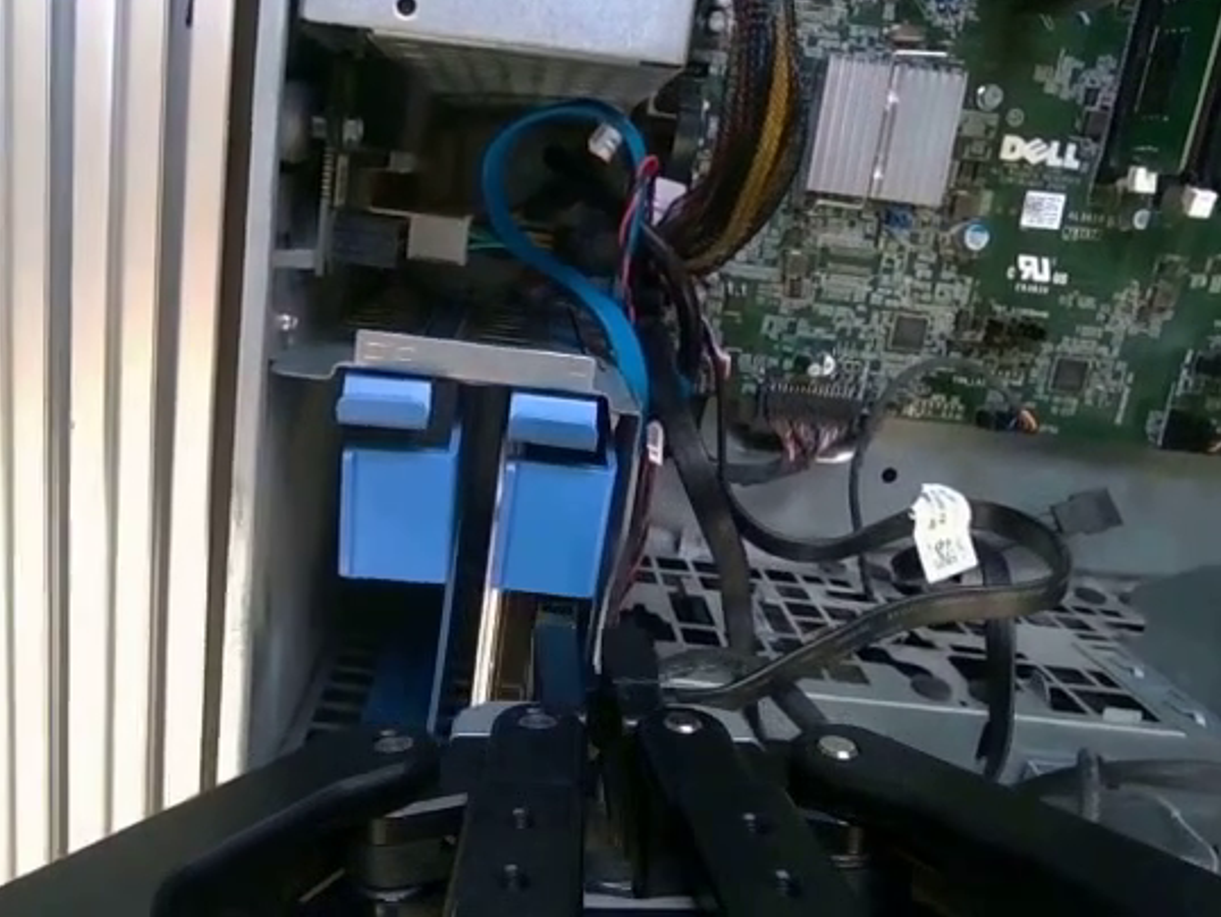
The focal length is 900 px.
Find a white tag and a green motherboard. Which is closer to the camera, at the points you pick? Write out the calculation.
White tag: at (940, 529), depth ≈ 20.5 cm
Green motherboard: at (1056, 298), depth ≈ 29.5 cm
Depths: 20.5 < 29.5
Closer: white tag
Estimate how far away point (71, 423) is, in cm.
33.5
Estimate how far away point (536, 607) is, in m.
0.180
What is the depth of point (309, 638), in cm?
24.1
